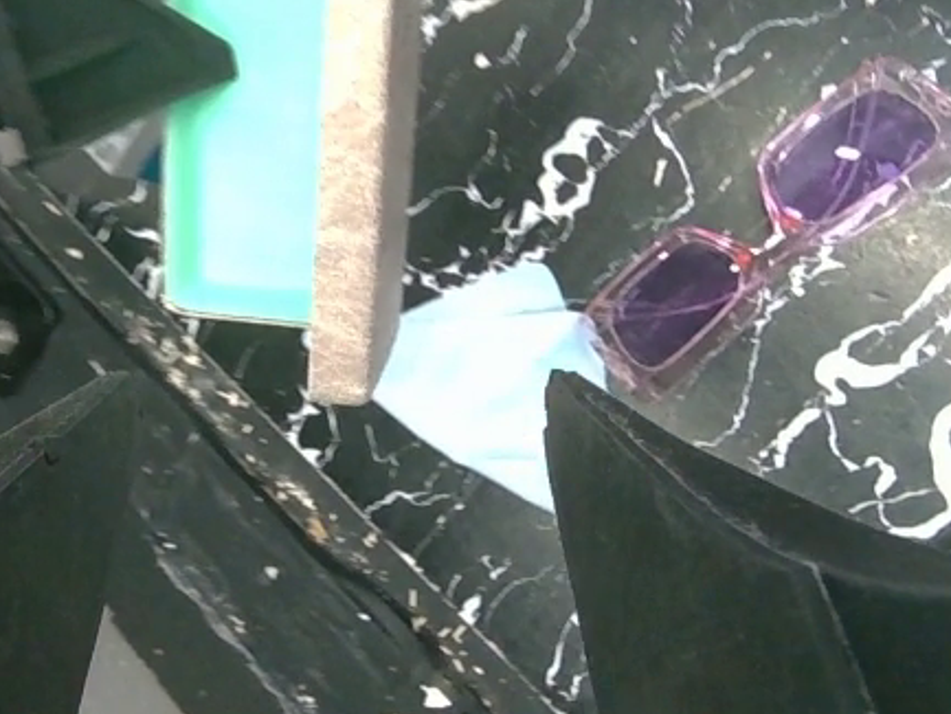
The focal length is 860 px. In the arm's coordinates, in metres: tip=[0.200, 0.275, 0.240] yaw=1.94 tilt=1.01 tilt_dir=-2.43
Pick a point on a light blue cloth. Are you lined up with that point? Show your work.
Light blue cloth: pixel (475, 354)
Spot straight below the gripper: (609, 361)
Gap right in the picture ≈ -0.056 m
Gap up in the picture ≈ 0.001 m
Picture right, in the arm's axes = (cos(yaw), sin(yaw)) = (cos(1.94), sin(1.94)) = (-0.361, 0.933)
Picture up, in the arm's axes = (-sin(yaw), cos(yaw)) = (-0.933, -0.361)
Move = gap right · picture right + gap up · picture up = -0.056 · (-0.361, 0.933) + 0.001 · (-0.933, -0.361) = (0.019, -0.053) m
Goal = tip + move = (0.200, 0.275) + (0.019, -0.053) = (0.219, 0.222) m
Length of the move = √(0.019² + (-0.053)²) = 0.056 m
Lined up (within 0.02 m)? 0.056 ≥ 0.02, so no
